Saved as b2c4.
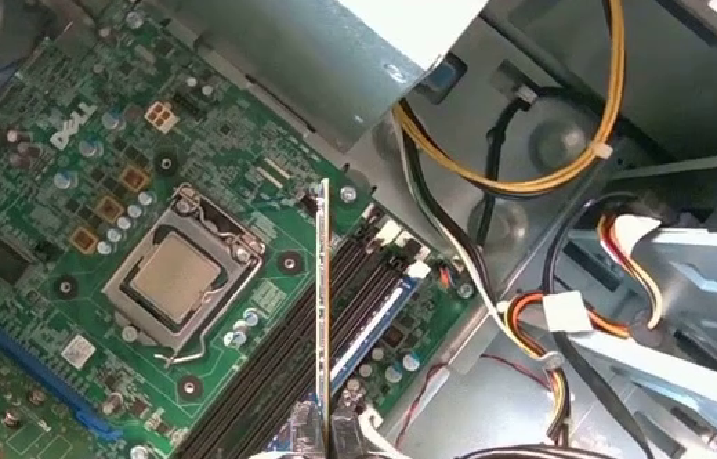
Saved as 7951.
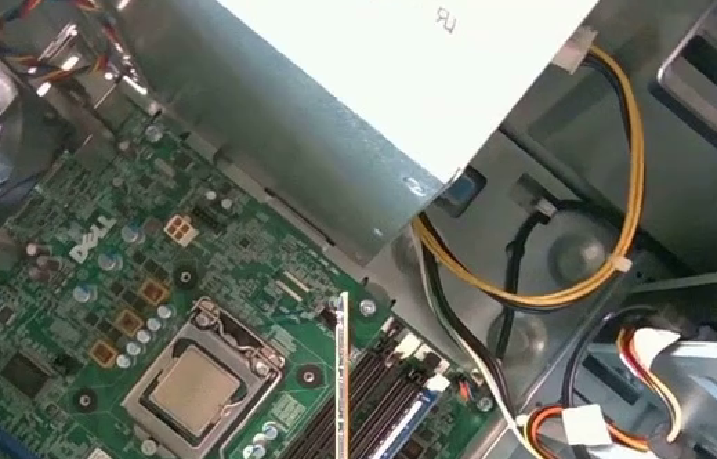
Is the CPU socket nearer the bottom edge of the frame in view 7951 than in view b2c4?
yes
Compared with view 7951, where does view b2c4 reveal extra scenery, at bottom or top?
bottom
